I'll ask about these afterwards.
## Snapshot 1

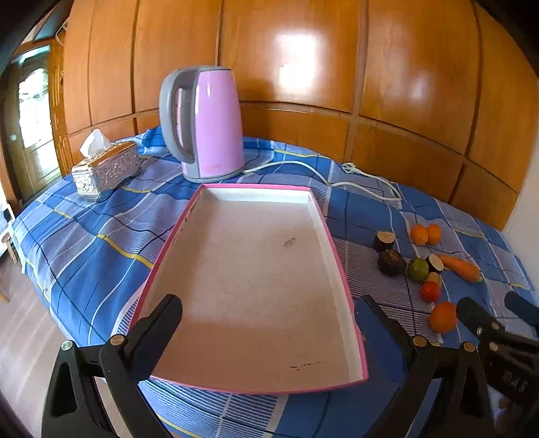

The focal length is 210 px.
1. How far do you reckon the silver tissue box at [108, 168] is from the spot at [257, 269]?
about 42.5 cm
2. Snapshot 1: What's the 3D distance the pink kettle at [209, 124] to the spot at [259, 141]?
about 21.7 cm
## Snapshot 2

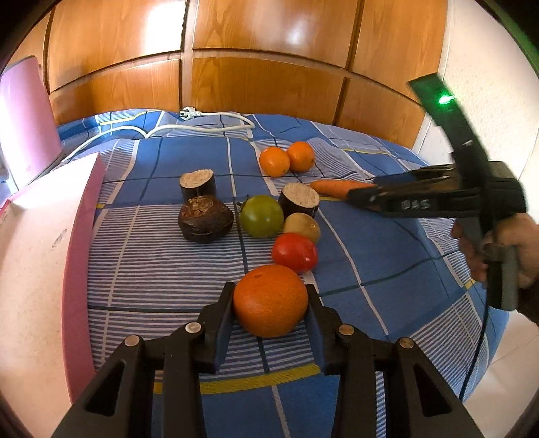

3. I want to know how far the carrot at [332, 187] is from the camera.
about 21.4 cm
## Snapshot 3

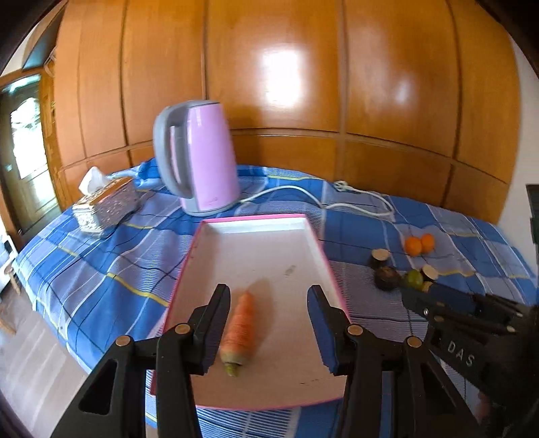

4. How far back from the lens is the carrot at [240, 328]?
about 18.6 cm
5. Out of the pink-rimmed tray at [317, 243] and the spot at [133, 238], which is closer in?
the pink-rimmed tray at [317, 243]
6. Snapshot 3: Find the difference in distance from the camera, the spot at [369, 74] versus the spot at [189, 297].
about 12.9 cm
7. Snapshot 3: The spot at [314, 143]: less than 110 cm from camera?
yes
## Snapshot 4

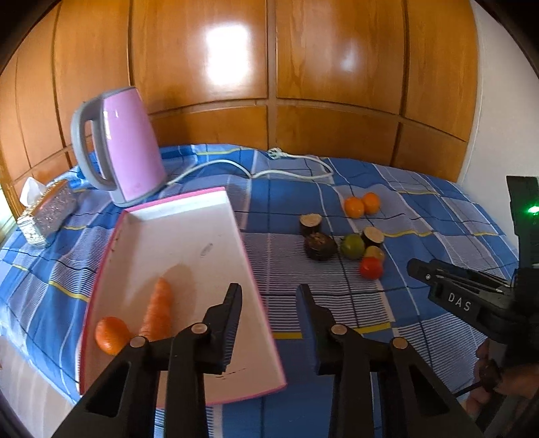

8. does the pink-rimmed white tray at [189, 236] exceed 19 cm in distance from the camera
yes
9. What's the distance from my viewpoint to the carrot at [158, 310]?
about 16.5 cm
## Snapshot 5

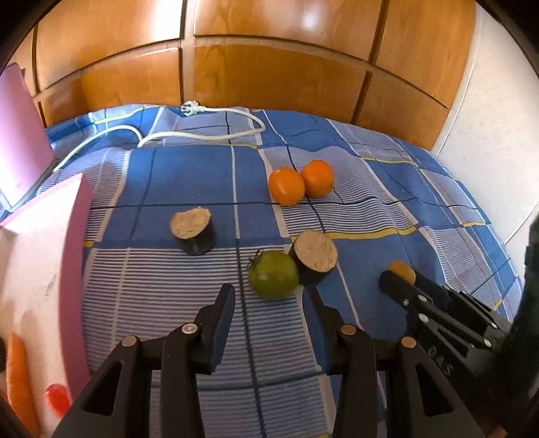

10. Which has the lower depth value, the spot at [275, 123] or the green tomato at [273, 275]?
the green tomato at [273, 275]
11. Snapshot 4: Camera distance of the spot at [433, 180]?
about 48.6 cm
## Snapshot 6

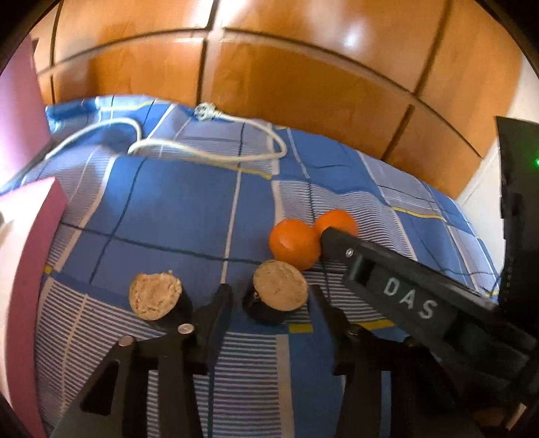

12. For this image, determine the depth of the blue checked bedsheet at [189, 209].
about 16.1 cm
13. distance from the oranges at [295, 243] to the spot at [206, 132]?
about 19.9 cm
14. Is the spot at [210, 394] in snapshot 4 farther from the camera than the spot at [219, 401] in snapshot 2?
yes
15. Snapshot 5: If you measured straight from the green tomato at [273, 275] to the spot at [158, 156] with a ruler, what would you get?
about 19.5 cm
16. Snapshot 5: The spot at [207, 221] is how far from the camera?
about 14.4 cm
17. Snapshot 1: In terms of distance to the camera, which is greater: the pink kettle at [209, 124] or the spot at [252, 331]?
the pink kettle at [209, 124]
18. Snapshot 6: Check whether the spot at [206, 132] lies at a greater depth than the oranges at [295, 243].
yes
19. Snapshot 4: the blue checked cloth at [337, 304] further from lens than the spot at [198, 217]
no
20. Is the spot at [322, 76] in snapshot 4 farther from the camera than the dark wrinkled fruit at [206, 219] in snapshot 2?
yes
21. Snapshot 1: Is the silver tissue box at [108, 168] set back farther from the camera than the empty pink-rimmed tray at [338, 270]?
yes
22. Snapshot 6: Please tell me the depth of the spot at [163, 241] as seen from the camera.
about 13.8 cm
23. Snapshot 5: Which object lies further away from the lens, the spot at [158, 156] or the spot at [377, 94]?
the spot at [377, 94]
